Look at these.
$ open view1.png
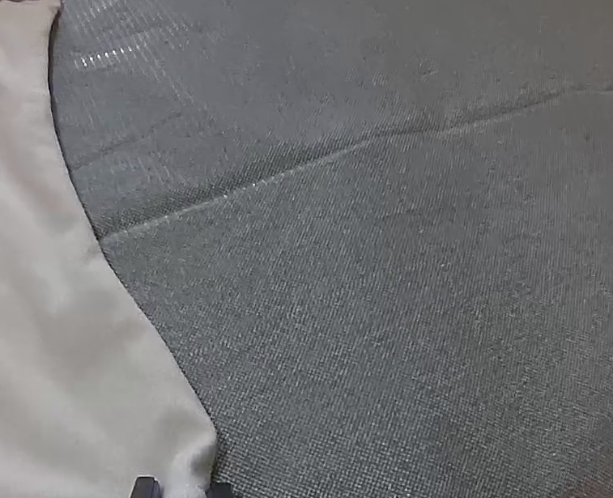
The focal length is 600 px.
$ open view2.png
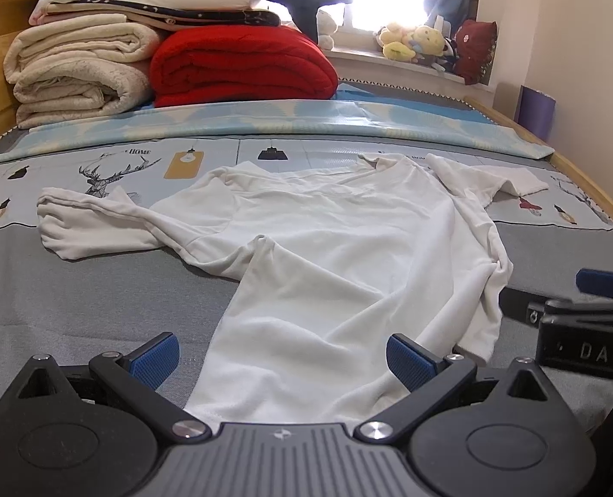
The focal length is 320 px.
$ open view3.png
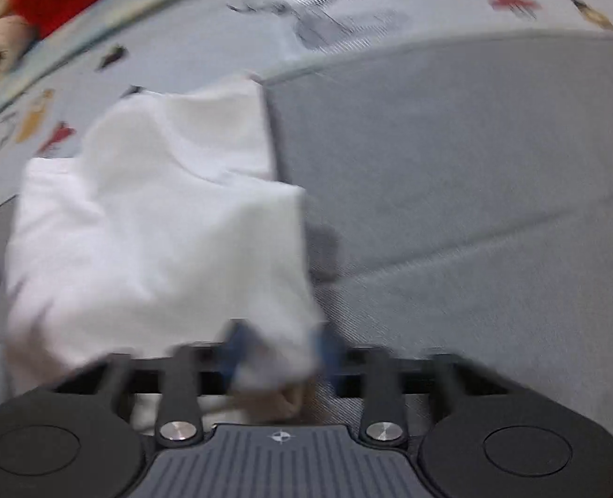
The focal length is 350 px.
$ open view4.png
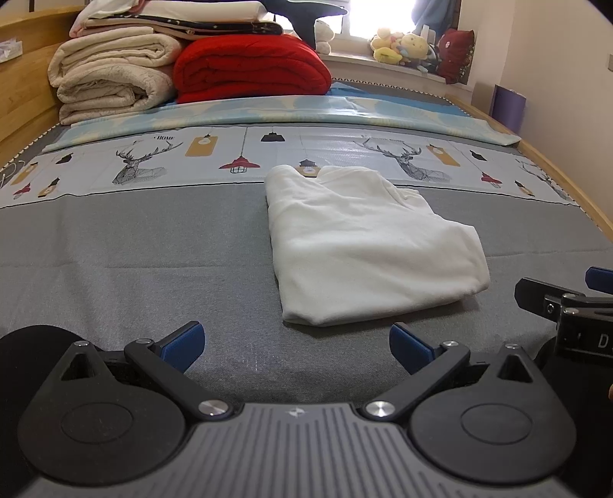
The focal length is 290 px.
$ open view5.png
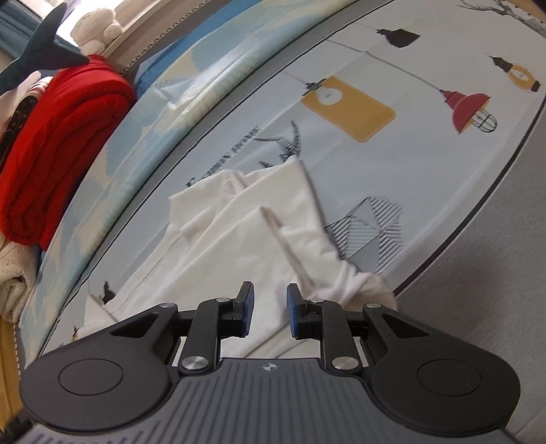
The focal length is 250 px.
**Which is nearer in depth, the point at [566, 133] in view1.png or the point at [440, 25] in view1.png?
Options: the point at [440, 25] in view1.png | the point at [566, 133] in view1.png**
the point at [566, 133] in view1.png

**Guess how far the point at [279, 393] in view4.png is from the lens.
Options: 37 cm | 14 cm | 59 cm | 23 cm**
23 cm

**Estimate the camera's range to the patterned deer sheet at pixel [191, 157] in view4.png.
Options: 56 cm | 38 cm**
56 cm

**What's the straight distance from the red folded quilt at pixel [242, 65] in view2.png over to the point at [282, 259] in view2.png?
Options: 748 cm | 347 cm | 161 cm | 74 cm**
74 cm

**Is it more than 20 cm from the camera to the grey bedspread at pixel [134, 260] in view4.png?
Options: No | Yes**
Yes

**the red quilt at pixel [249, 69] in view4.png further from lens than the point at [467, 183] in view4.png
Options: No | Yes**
Yes

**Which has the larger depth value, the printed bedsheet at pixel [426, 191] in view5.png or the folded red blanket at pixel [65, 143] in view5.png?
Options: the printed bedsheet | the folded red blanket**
the folded red blanket

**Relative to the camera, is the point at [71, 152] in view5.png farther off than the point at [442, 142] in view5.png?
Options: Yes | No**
Yes

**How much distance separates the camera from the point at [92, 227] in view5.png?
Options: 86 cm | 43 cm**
43 cm

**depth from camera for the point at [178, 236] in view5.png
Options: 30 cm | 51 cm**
30 cm

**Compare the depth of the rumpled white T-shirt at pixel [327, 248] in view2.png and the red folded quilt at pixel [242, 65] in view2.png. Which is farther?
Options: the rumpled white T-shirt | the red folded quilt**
the red folded quilt

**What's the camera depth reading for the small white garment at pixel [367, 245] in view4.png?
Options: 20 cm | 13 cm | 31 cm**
31 cm

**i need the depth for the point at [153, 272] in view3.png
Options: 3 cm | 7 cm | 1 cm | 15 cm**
15 cm

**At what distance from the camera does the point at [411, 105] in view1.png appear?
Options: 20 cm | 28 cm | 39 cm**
28 cm

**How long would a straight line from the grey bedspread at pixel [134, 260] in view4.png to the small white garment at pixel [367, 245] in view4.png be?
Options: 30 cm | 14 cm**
30 cm

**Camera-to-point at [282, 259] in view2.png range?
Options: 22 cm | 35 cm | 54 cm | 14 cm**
35 cm

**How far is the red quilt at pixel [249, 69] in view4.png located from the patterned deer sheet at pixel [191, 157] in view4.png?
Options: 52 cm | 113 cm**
52 cm

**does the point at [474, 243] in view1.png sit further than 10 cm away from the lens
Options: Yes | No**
Yes

